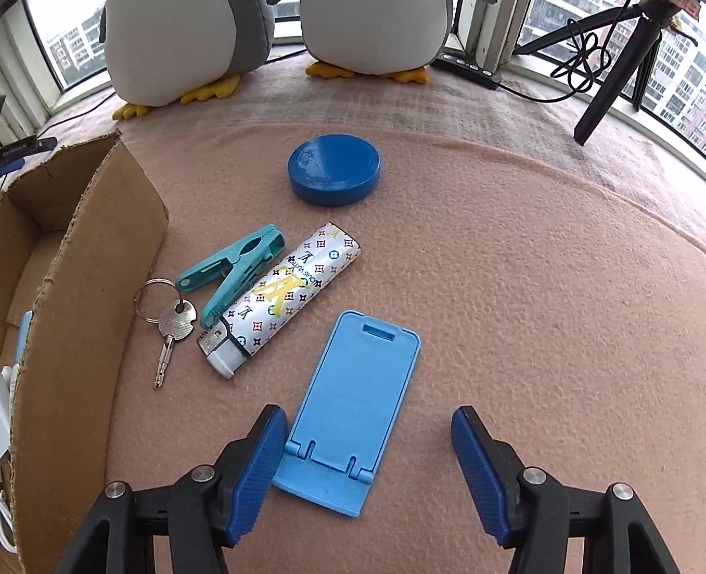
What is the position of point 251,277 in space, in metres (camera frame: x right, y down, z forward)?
(-0.047, -0.005, 0.145)

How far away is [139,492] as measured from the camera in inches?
2.50

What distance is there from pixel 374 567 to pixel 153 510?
0.285 feet

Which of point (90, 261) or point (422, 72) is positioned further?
point (422, 72)

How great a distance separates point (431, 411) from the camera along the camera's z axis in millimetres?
121

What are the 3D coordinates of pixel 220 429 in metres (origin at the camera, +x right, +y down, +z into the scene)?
(-0.056, 0.058, 0.119)

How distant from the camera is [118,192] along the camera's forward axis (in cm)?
11.5

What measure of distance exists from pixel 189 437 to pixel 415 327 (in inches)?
4.36

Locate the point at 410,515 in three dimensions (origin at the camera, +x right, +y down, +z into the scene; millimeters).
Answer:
(22, 88, 101)

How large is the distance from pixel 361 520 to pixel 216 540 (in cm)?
6.9

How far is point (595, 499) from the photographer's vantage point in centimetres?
5.6

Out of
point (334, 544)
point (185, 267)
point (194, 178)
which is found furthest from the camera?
point (194, 178)

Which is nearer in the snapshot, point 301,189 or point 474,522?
point 474,522

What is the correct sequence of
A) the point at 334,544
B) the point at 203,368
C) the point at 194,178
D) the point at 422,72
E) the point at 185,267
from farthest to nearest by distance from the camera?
the point at 422,72, the point at 194,178, the point at 185,267, the point at 203,368, the point at 334,544

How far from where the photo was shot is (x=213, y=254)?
0.518 feet

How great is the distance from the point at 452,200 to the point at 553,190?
0.078 metres

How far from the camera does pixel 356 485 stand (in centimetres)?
10.2

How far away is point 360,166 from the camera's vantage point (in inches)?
6.53

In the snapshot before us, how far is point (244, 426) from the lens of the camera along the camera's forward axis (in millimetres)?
120

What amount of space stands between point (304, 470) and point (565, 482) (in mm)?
115

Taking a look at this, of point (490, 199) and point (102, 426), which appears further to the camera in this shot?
point (490, 199)

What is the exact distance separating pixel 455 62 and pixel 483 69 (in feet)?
0.088

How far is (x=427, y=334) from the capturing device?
136 millimetres
